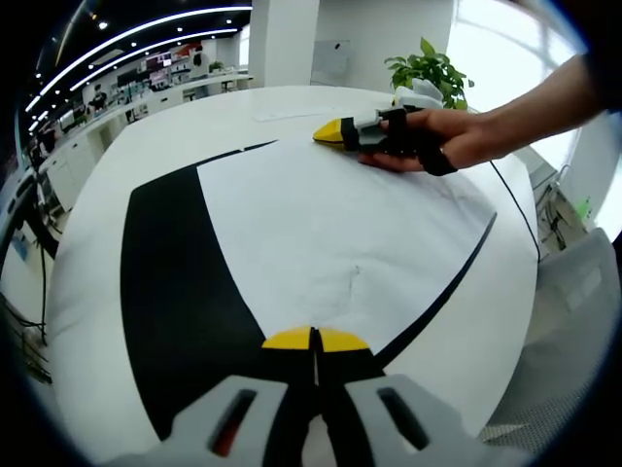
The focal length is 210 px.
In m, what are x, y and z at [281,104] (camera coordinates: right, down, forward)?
(-0.095, -0.383, 0.519)

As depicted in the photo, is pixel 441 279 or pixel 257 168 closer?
pixel 441 279

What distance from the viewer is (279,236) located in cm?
17.0

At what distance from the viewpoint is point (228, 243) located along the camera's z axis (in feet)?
0.534

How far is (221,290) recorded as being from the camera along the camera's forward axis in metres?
0.135

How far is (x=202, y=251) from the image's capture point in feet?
0.510

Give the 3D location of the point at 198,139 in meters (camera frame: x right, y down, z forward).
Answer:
(-0.221, -0.181, 0.321)

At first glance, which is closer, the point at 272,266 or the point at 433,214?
the point at 272,266

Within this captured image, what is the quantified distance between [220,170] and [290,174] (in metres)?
0.095

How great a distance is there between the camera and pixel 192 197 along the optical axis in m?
0.203

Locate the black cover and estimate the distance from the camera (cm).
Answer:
(166, 282), 13.1 cm

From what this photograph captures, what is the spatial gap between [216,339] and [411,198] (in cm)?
23.5

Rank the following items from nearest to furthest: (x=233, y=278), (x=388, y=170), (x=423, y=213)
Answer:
(x=233, y=278), (x=423, y=213), (x=388, y=170)

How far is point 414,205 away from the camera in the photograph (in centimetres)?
20.9

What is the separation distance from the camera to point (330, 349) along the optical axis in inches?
3.32

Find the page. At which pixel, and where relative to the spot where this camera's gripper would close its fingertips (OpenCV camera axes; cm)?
(340, 224), offset (2.1, -6.7, 6.8)

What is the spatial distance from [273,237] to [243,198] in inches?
2.54

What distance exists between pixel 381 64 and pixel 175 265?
10.086ft

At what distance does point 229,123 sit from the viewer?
15.10 inches
